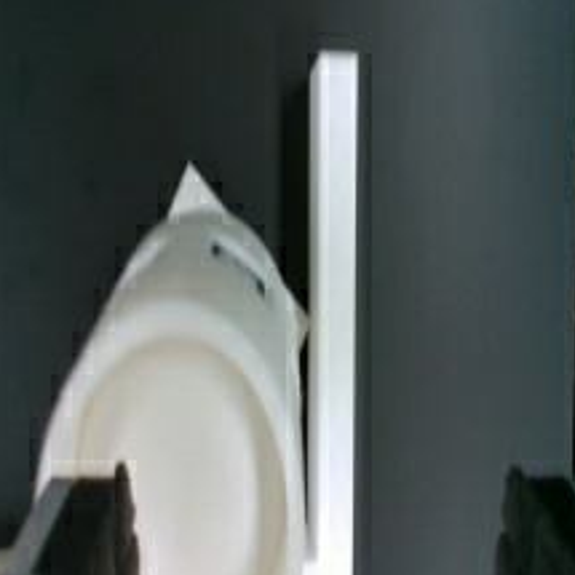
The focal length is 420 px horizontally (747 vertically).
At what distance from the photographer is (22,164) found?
0.763 ft

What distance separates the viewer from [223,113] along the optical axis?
24.6 cm

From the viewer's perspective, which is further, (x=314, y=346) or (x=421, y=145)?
(x=421, y=145)

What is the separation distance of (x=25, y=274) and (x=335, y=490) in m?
0.184

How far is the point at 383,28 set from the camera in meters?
0.256

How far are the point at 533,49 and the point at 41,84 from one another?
29.5cm

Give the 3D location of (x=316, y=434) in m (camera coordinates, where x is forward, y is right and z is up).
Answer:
(0.233, 0.016, -0.046)

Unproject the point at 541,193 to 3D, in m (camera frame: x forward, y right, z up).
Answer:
(0.276, 0.166, 0.034)

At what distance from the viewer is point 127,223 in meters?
0.241

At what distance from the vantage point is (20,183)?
0.233 m

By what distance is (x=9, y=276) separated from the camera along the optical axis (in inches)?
9.22

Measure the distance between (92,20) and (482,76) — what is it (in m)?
0.233

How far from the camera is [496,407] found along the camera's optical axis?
278 millimetres

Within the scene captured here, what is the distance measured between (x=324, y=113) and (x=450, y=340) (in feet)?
0.398

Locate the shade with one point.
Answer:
(180,431)

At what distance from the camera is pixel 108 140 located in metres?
0.238
